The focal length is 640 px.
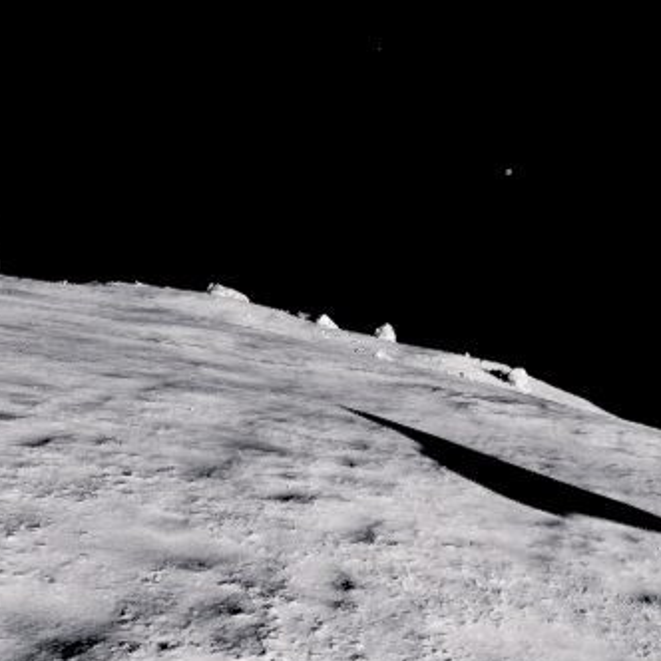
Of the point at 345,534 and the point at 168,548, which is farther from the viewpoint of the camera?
the point at 345,534

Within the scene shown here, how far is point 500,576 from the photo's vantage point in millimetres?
7244

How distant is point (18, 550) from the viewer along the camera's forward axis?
4900mm

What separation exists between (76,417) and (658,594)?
7655 mm

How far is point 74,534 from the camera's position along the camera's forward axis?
5.42 m

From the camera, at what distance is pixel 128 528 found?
583cm

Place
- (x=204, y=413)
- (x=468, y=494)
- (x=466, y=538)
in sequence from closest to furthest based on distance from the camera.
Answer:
(x=466, y=538)
(x=468, y=494)
(x=204, y=413)

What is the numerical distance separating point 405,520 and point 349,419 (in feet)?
19.6

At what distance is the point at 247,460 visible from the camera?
29.3 ft

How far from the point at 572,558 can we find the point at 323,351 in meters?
19.4

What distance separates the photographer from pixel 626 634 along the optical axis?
6.66 m

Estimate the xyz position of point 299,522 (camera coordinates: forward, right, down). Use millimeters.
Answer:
(7178, -393, 2190)

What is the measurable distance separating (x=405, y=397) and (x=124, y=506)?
13.9 m

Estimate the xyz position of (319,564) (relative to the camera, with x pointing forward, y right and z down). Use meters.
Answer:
(6.25, -0.15, 2.31)

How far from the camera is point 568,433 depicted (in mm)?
19443

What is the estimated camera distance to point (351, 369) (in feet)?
76.8

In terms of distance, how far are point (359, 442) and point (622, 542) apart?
4180mm

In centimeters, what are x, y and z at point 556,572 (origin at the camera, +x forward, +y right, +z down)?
(784, 251, 282)

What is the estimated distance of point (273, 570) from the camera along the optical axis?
19.2 feet

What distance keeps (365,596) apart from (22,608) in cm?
301

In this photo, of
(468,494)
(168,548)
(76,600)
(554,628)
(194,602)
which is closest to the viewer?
(76,600)

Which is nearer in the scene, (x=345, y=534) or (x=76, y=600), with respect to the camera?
(x=76, y=600)

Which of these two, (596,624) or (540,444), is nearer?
(596,624)
